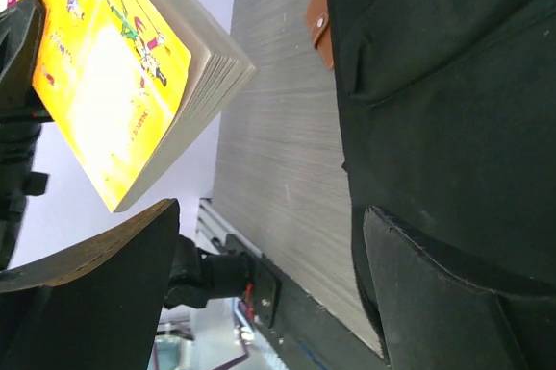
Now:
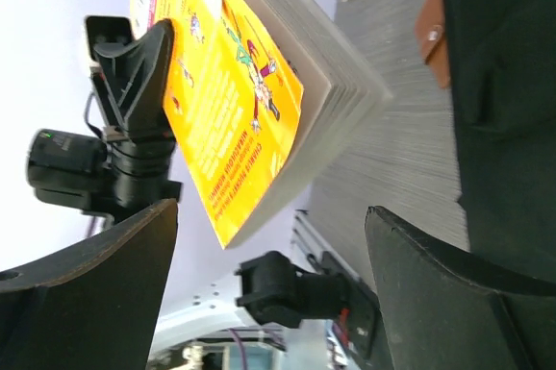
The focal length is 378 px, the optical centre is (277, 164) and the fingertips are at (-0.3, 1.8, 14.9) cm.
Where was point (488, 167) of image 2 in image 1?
[364, 131]
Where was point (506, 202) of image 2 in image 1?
[378, 160]
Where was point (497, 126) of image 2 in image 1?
[370, 94]
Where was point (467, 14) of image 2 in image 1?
out of view
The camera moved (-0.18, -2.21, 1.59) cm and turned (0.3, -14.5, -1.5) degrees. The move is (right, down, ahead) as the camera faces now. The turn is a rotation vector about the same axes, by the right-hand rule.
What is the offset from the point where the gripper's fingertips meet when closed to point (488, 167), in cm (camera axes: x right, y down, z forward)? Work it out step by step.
Same point in image 1: (364, 131)
Lens distortion: small
Without the rotation = (364, 131) rotated by (-0.3, 14.5, 1.5) degrees = (474, 134)
Disparity in y = 134 − 167 = -33 px
Pixels from centre = 134 − 164 = -30 px
Depth = (focal length × move down − pixels from centre × move ahead) ÷ disparity = (378 × (-2.21) − (-30) × 1.59) ÷ (-33) = (-835.38 − (-47.7)) ÷ (-33) = -787.68 ÷ (-33) = 23.9 cm
Right of the camera = (x − centre x) × depth ÷ focal length = (488 − 277) × 23.9 ÷ 378 = 13.3 cm
Down from the camera = (y − centre y) × depth ÷ focal length = (167 − 164) × 23.9 ÷ 378 = 0.2 cm
Offset = (right, down, depth) − fingertips = (13.3, 0.2, 23.9) − (-0.3, 1.8, 14.9) = (13.6, -1.6, 9.0) cm
If I closed now, would that point be between the fingertips? no
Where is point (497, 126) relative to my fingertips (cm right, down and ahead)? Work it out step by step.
Same point in image 1: (370, 94)
Lens distortion: small
Without the rotation = (370, 94) rotated by (-0.3, 14.5, 1.5) degrees = (483, 93)
Disparity in y = 93 − 126 = -33 px
Pixels from centre = 93 − 164 = -71 px
Depth = (focal length × move down − pixels from centre × move ahead) ÷ disparity = (378 × (-2.21) − (-71) × 1.59) ÷ (-33) = (-835.38 − (-112.89)) ÷ (-33) = -722.49 ÷ (-33) = 21.9 cm
Right of the camera ≈ 12.9 cm
Down from the camera ≈ -2.3 cm
Offset = (right, down, depth) − fingertips = (12.9, -2.3, 21.9) − (-0.3, 1.8, 14.9) = (13.2, -4.1, 7.0) cm
If I closed now, would that point be between the fingertips? no
